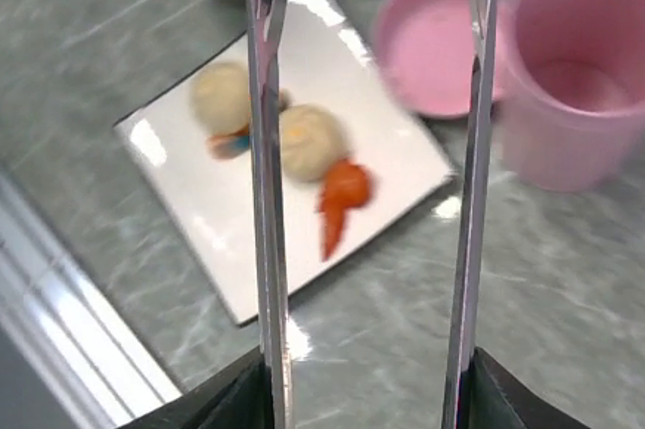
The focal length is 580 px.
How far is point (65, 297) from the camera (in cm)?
51.6
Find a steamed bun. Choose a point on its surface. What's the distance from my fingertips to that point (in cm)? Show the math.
Where the fingertips would meet: at (368, 358), depth ~ 14.9 cm
Steamed bun: at (313, 145), depth ~ 44.9 cm
Forward = object depth - fingertip depth = 44.9 - 14.9 = 30.0 cm
Right of the fingertips ~ -5.3 cm
Down from the fingertips ~ -12.7 cm
Straight-line distance = sqrt(forward**2 + right**2 + down**2) = sqrt(30.0**2 + (-5.3)**2 + (-12.7)**2) = 33.0 cm
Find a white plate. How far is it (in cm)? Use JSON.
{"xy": [326, 68], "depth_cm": 48.2}
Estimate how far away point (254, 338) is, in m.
0.487
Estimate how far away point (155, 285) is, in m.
0.505
